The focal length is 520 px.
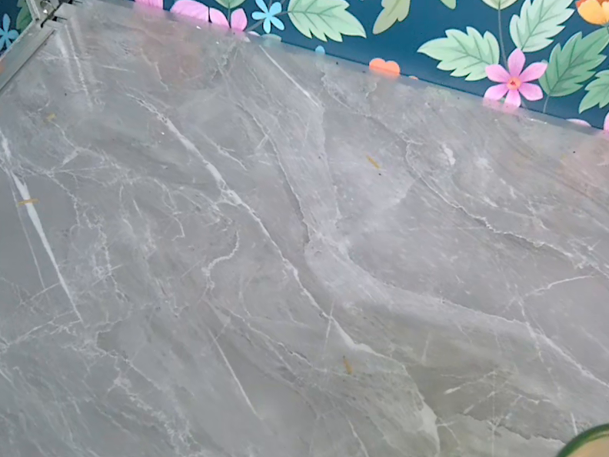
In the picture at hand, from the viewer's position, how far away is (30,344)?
1.086 ft

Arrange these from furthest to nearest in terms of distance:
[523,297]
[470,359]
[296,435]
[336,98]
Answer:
[336,98], [523,297], [470,359], [296,435]

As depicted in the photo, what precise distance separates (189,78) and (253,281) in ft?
0.70

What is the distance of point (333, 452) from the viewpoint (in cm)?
29.8

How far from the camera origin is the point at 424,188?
434 millimetres

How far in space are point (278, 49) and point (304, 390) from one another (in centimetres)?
33.3

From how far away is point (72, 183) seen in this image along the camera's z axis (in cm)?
41.0

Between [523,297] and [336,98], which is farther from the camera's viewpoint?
[336,98]

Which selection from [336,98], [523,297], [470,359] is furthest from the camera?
[336,98]

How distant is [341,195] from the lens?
42.3 centimetres

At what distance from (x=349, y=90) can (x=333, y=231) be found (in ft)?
0.54

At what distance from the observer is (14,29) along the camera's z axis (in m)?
0.58

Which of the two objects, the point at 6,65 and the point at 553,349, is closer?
the point at 553,349

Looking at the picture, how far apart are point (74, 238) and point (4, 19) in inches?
11.81

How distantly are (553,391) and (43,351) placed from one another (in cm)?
32.9

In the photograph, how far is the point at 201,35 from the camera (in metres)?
0.54

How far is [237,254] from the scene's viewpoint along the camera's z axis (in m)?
0.38

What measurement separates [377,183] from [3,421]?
298mm

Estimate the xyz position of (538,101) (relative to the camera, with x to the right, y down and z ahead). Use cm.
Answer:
(24.5, -12.2, 53.1)

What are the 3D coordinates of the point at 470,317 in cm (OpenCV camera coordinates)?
(12.1, 6.1, 36.0)

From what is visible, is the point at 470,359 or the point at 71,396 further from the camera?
the point at 470,359

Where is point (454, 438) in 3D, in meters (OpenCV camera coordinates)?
(0.095, 0.124, 0.306)

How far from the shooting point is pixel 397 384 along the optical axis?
32.6cm
